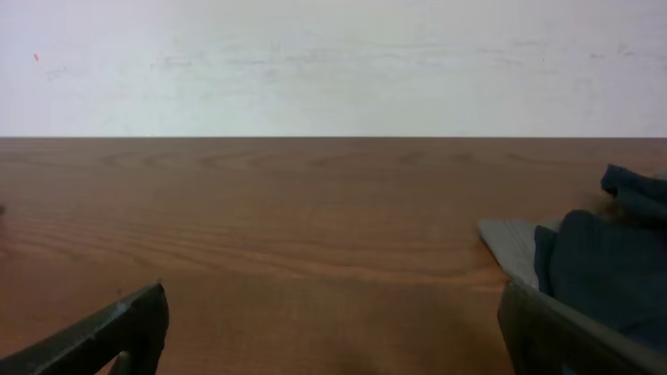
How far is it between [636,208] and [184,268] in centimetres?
43.2

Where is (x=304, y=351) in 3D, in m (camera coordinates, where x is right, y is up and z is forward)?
(-0.020, -0.129, 0.263)

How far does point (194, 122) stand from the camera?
0.66m

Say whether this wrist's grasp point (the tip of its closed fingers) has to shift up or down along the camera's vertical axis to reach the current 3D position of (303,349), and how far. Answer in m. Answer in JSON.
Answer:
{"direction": "down", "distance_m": 0.094}

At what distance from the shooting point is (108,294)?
32.6 cm

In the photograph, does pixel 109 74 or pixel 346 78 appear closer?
pixel 346 78

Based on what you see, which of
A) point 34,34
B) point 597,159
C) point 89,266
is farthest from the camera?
point 34,34

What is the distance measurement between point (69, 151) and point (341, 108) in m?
0.53

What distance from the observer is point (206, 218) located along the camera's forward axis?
42.7cm

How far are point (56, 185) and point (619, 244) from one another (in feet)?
2.41

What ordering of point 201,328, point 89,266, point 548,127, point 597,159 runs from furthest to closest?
point 548,127 > point 597,159 > point 89,266 > point 201,328

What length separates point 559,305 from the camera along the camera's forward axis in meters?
0.08

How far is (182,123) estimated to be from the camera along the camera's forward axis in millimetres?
663

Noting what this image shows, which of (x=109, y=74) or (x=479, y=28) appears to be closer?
(x=479, y=28)

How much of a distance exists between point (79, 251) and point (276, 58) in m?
0.39

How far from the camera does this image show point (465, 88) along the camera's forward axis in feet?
1.77

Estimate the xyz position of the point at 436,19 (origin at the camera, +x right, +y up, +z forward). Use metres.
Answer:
(0.156, 0.247, 0.497)

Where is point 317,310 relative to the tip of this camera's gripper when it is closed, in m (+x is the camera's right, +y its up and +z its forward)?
(-0.011, -0.074, 0.200)

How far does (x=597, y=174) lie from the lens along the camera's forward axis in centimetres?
45.4

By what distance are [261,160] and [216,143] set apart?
0.439ft

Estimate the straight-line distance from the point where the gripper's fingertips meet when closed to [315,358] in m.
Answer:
0.19

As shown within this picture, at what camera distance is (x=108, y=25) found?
0.59 metres

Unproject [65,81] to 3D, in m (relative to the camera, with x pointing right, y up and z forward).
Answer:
(-0.526, 0.207, 0.664)

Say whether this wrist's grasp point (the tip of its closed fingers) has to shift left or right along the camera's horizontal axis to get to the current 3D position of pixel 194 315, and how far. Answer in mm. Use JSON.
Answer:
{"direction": "left", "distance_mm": 121}

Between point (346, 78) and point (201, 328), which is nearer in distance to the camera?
point (201, 328)

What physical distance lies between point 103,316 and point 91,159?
2.174 feet

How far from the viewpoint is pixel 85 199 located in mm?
486
